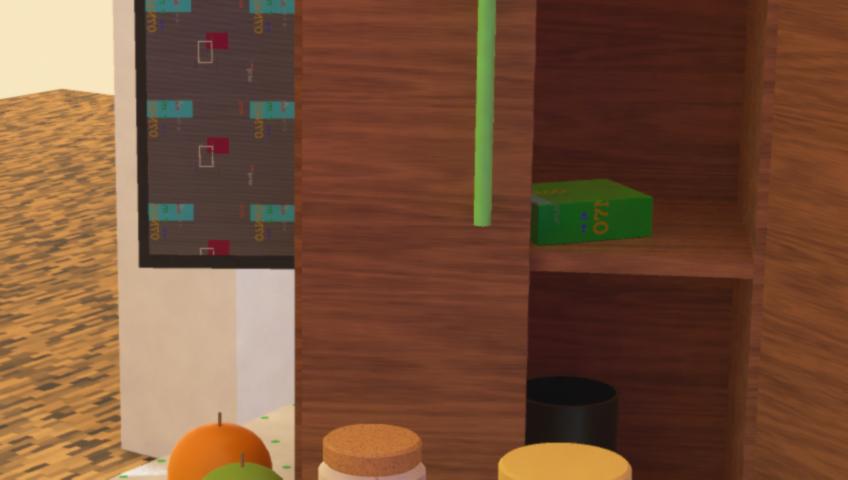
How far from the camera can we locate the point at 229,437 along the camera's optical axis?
1.430m

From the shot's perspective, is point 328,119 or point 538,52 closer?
point 328,119

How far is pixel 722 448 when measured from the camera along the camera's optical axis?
1.527m

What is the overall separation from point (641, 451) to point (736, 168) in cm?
23.0

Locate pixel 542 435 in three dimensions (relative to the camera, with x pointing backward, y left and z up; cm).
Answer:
(-141.1, -8.3, -13.7)

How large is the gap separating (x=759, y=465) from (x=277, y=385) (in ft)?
7.418

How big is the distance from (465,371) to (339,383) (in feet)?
0.277

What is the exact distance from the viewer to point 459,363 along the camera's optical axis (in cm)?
131.8

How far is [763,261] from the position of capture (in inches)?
51.14

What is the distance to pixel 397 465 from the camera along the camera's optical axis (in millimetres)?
1215

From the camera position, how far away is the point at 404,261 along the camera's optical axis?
1306 millimetres

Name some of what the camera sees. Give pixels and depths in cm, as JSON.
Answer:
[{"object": "jar", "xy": [372, 454], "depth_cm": 121.0}]

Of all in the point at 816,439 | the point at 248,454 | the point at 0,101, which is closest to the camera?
the point at 816,439

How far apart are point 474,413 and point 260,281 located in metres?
2.146

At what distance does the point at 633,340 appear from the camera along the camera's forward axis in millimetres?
1515

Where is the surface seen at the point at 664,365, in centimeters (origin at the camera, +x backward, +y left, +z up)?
(-151.7, -18.2, -9.5)

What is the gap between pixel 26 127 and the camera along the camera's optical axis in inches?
271.23

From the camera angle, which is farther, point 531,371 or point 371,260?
point 531,371
